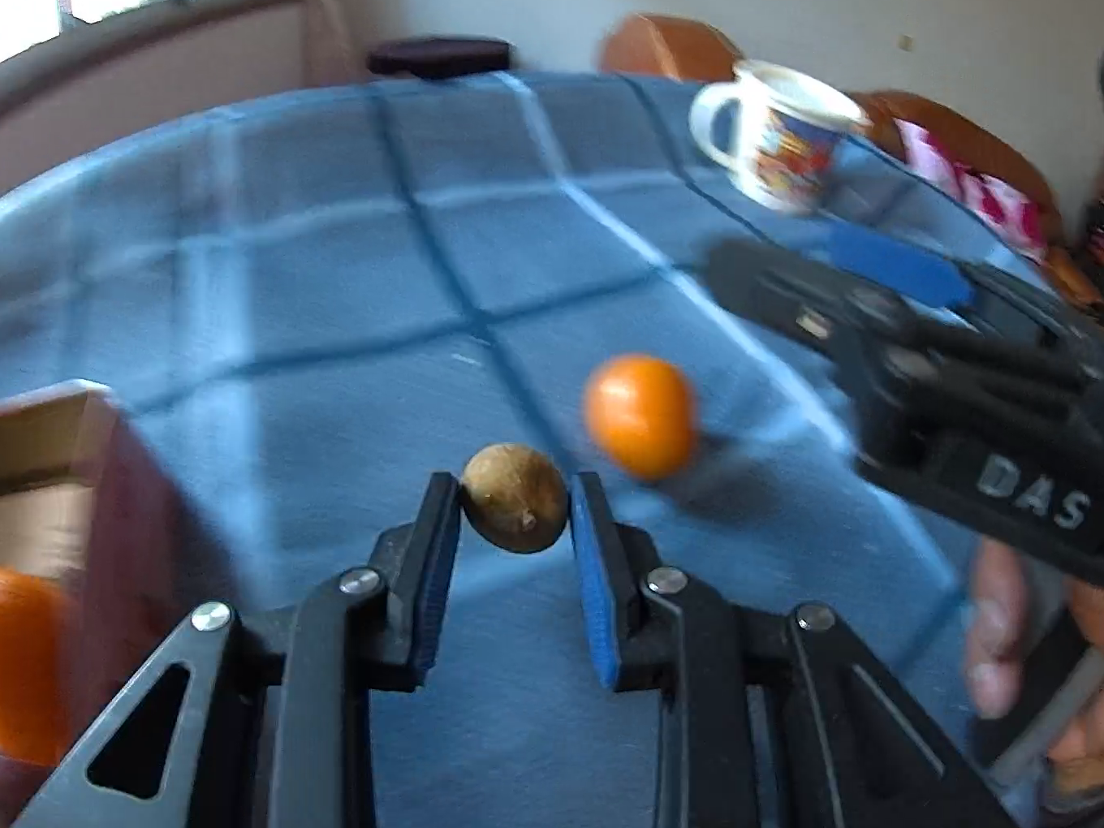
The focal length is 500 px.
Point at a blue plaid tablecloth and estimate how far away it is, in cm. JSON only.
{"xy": [334, 261], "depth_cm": 23.4}
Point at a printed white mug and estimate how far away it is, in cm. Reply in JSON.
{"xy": [776, 148], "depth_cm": 29.4}
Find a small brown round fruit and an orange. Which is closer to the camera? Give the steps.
Small brown round fruit: at (516, 506), depth ≈ 11.2 cm
Orange: at (640, 416), depth ≈ 14.6 cm
Comparison: 11.2 < 14.6
Closer to the camera: small brown round fruit
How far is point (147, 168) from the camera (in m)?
0.23
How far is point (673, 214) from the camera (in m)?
0.30
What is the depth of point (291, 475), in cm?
14.9
